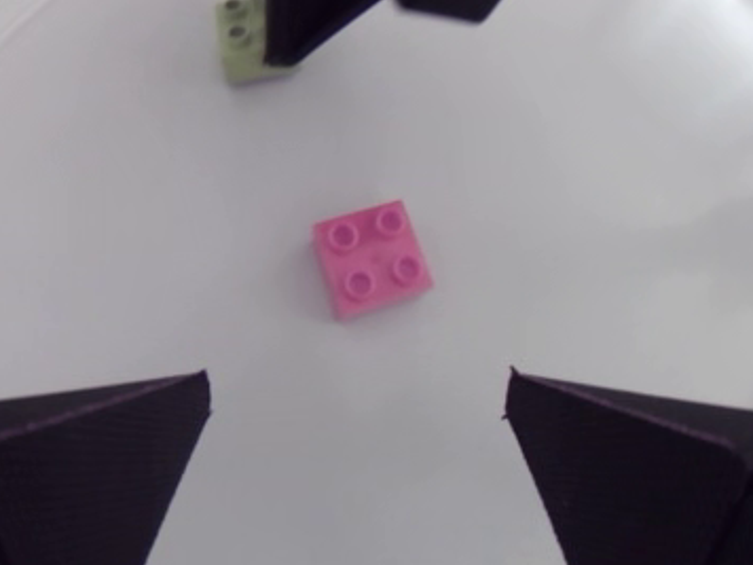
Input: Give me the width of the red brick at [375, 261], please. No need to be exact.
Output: 3 cm
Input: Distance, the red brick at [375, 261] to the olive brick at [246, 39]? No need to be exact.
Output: 10 cm
